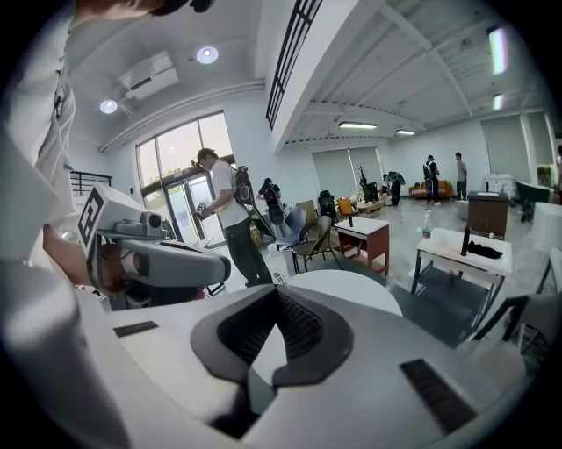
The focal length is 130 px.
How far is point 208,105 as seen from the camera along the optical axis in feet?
10.034

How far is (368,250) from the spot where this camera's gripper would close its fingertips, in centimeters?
162.2

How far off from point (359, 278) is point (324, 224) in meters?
1.065

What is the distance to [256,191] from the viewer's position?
3950mm

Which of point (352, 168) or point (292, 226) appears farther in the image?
point (352, 168)

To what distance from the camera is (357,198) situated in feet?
15.654

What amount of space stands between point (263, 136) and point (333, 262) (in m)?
4.063

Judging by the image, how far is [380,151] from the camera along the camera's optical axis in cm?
458.6

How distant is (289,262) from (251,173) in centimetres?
292.3

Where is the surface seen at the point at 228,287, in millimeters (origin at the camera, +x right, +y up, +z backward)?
(-789, -1054, -1920)

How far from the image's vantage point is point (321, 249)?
1406mm

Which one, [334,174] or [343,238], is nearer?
[343,238]

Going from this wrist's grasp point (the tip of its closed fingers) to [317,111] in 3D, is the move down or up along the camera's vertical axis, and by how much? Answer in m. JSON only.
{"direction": "up", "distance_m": 2.115}

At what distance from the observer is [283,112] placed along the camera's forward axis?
2195 millimetres

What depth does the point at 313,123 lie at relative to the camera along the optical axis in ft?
9.393

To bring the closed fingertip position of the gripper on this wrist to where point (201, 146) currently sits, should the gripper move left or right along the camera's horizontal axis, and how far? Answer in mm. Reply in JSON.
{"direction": "left", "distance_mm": 2534}

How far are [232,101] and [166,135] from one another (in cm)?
261.0

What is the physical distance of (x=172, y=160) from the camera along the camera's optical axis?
3582mm

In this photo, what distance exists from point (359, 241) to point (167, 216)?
17.804 feet

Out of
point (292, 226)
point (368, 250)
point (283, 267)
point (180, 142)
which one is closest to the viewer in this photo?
point (283, 267)

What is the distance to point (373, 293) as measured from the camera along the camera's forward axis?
0.386 meters

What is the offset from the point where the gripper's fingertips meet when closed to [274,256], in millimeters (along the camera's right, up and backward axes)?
(-7, -70, -347)

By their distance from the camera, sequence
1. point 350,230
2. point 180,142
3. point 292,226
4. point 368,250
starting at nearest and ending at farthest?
point 368,250 < point 350,230 < point 292,226 < point 180,142

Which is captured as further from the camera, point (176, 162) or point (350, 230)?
point (176, 162)

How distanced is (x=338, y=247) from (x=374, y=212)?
2.955 meters

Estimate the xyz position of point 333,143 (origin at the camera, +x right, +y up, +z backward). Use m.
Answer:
(2.016, 2.866, -4.271)

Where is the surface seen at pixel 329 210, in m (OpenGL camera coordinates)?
(1.641, 0.331, -4.076)
